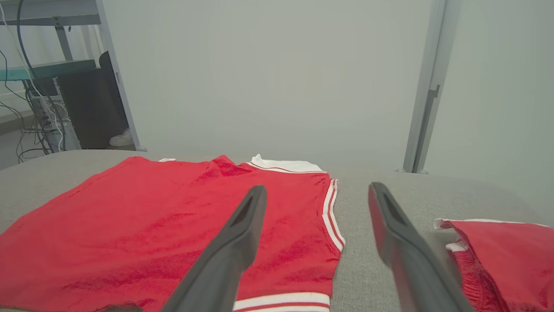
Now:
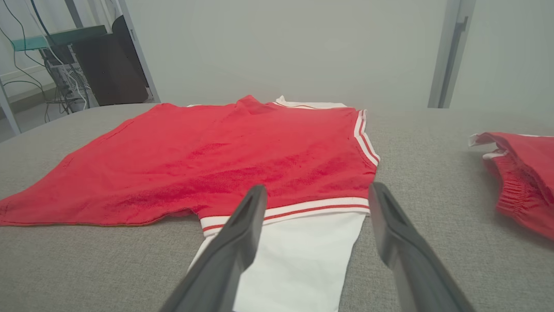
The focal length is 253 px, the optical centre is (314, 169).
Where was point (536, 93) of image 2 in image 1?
[505, 155]
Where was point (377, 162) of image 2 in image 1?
[342, 246]
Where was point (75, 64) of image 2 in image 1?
[56, 97]
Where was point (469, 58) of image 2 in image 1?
[441, 121]
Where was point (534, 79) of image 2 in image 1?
[502, 143]
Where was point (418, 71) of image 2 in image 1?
[394, 130]
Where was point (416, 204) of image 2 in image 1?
[378, 301]
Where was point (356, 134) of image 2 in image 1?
[325, 209]
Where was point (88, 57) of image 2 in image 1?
[72, 91]
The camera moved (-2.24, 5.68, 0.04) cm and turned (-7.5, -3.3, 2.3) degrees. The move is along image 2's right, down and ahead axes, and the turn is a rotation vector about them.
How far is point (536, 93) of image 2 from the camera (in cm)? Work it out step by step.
Match in image 1: (505, 155)
Lens distortion: too large to triangulate
Depth: about 70.3 cm
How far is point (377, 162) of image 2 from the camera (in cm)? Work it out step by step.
Match in image 1: (342, 246)
Lens distortion: small
Corrected for the turn = (342, 246) rotated by (7.5, 3.3, -2.3) degrees = (358, 210)
Parallax in y = 210 - 162 = 48 px
Pixels from centre = 210 - 169 = 41 px
Depth = (focal length * move down - pixels from centre * move ahead) / parallax = (253 * 5.68 - 41 * 0.04) / 48 = (1437.04 - 1.64) / 48 = 1435.4 / 48 = 29.9 cm
